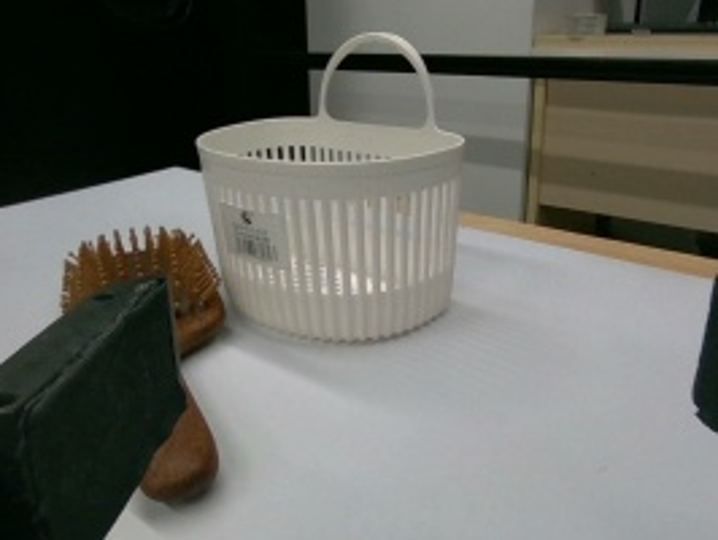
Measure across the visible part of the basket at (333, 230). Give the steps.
Actual size: about 13.8 cm
Opposite edges: (212, 217), (459, 169)
Size in the image = sqrt((459 - 212)^2 + (217 - 169)^2) = 252 px
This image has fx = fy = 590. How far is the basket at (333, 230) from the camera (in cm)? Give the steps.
Distance = focal length * actual size / size in the image = 590 * 13.8 / 252 = 32.3 cm
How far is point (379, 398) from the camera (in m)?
0.274
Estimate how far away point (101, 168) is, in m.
1.107
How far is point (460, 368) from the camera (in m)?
0.296
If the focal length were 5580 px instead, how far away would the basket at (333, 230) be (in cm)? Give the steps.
Distance = focal length * actual size / size in the image = 5580 * 13.8 / 252 = 305.6 cm
